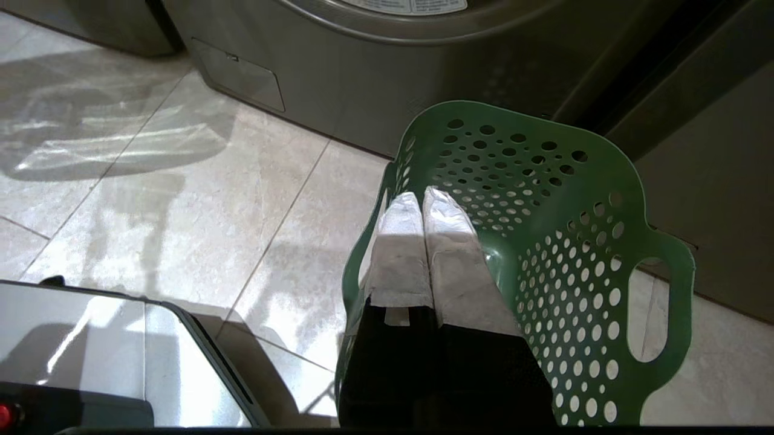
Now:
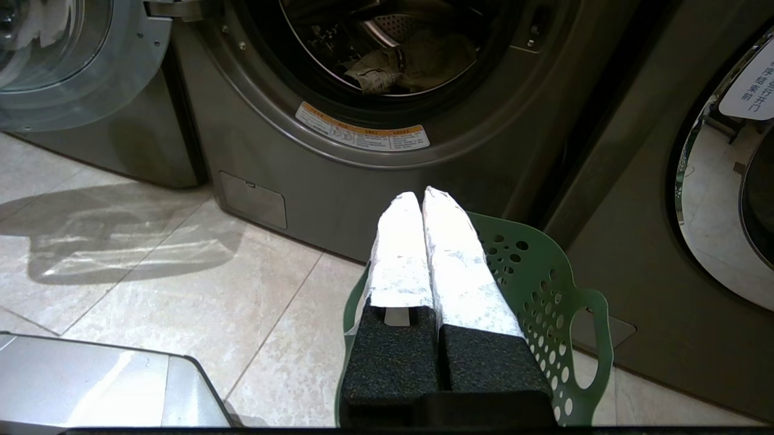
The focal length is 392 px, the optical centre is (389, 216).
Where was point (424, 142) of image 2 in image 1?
[460, 4]
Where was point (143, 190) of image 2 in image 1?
[109, 59]
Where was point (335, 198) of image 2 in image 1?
[339, 78]
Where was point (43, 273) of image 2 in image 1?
[16, 167]
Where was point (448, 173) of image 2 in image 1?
[489, 49]
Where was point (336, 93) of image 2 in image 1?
out of view
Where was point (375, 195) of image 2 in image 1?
[390, 75]
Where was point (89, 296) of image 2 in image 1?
[72, 195]
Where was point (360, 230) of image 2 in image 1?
[372, 118]
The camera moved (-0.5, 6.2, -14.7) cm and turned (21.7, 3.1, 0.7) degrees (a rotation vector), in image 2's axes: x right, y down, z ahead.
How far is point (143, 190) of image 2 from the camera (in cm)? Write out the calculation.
Same point in image 1: (109, 59)
Lens distortion: small
Without the rotation = (109, 59) rotated by (-21.7, -3.1, -0.7) degrees = (97, 216)
Disparity in x = 97 - 143 = -46 px
Pixels from centre = 97 - 389 = -292 px
Depth = (focal length × move right - pixels from centre × move ahead) / disparity = (392 × (-0.5) - (-292) × (-14.7)) / (-46) = (-196 - 4292.4) / (-46) = -4488.4 / (-46) = 97.6 cm
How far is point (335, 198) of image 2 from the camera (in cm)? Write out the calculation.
Same point in image 1: (339, 78)
Lens distortion: small
Without the rotation = (339, 78) rotated by (-21.7, -3.1, -0.7) degrees = (320, 232)
Disparity in y = 232 - 198 = 34 px
Pixels from centre = 232 - 216 = 16 px
Depth = (focal length × move down - pixels from centre × move ahead) / disparity = (392 × 6.2 - 16 × (-14.7)) / 34 = (2430.4 - (-235.2)) / 34 = 2665.6 / 34 = 78.4 cm
